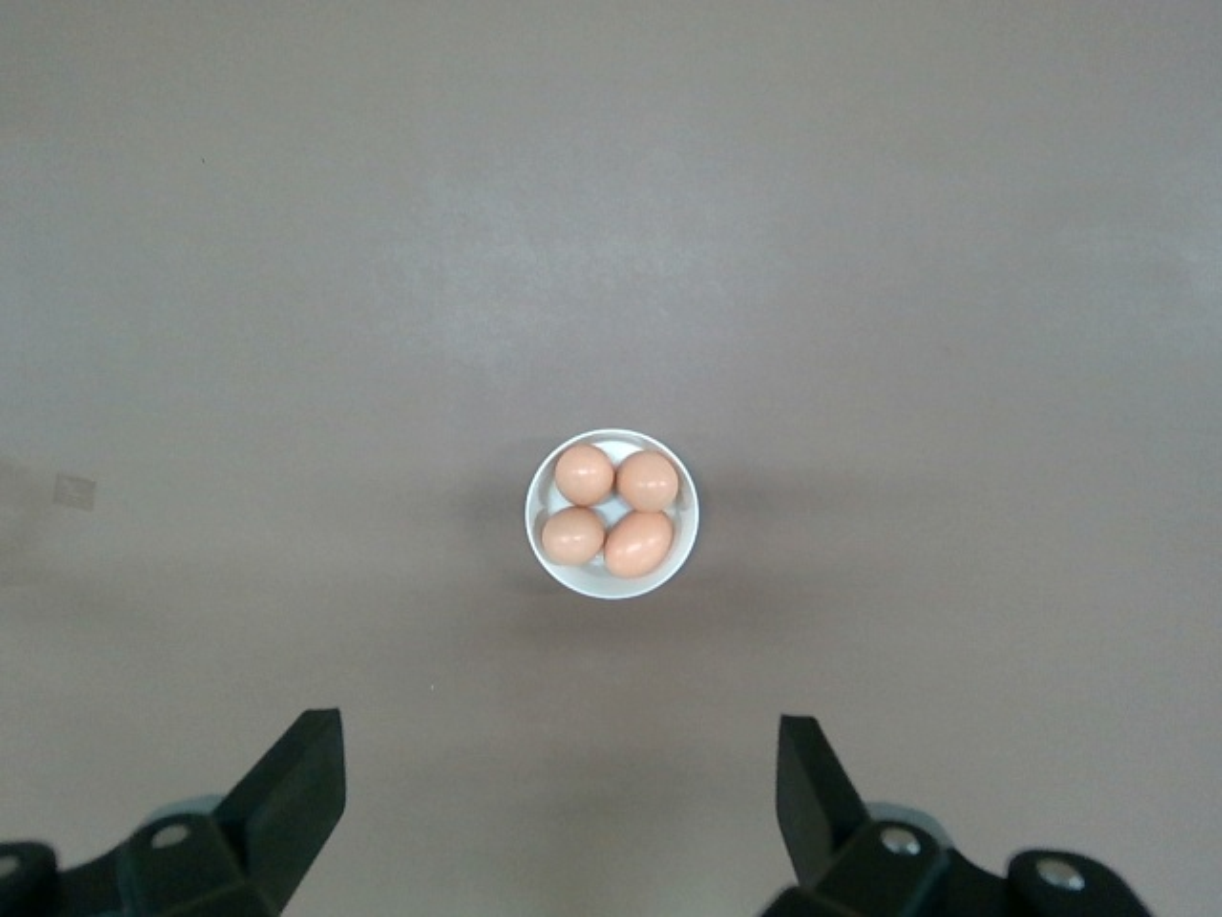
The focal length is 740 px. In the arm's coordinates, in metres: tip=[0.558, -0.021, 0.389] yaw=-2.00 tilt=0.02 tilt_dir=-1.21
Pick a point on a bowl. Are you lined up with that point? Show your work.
Bowl: pixel (592, 577)
Where the gripper would land: (589, 496)
Gap right in the image ~ 0.001 m
Gap up in the image ~ -0.061 m
Image right, in the arm's axes = (cos(yaw), sin(yaw)) = (cos(-2.00), sin(-2.00)) = (-0.416, -0.909)
Image up, in the arm's axes = (-sin(yaw), cos(yaw)) = (0.909, -0.416)
Move = gap right * image right + gap up * image up = 0.001 * (-0.416, -0.909) + (-0.061) * (0.909, -0.416) = (-0.056, 0.024) m
Goal = tip + move = (0.558, -0.021) + (-0.056, 0.024) = (0.502, 0.003) m
Distance to move = sqrt((-0.056)**2 + 0.024**2) = 0.061 m
Lined up (within 0.02 m)? 0.061 >= 0.02, so no
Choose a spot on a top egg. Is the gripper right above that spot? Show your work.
Top egg: pixel (583, 469)
Where the gripper would land: (589, 496)
Gap right in the image ~ -0.004 m
Gap up in the image ~ 0.019 m
Image right, in the arm's axes = (cos(yaw), sin(yaw)) = (cos(-2.00), sin(-2.00)) = (-0.416, -0.909)
Image up, in the arm's axes = (-sin(yaw), cos(yaw)) = (0.909, -0.416)
Move = gap right * image right + gap up * image up = -0.004 * (-0.416, -0.909) + 0.019 * (0.909, -0.416) = (0.019, -0.004) m
Goal = tip + move = (0.558, -0.021) + (0.019, -0.004) = (0.577, -0.025) m
Distance to move = sqrt(0.019**2 + (-0.004)**2) = 0.019 m
Lined up (within 0.02 m)? 0.019 < 0.02, so yes
